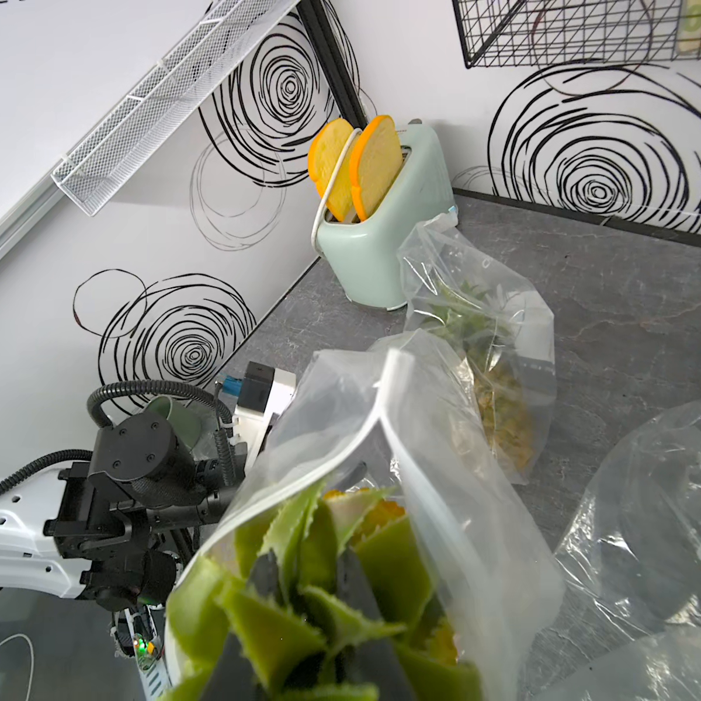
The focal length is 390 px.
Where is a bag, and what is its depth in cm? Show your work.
Pixel: (473, 300)
Edges: (414, 228), (549, 423)
Size in the image = √((549 - 414)² + (423 - 228)²) = 237 px
Real size ≈ 22.9 cm
Distance = focal length × real size / size in the image = 390 × 22.9 / 237 = 37.7 cm
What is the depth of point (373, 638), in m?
0.067
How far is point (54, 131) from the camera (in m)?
0.543
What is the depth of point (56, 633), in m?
0.627
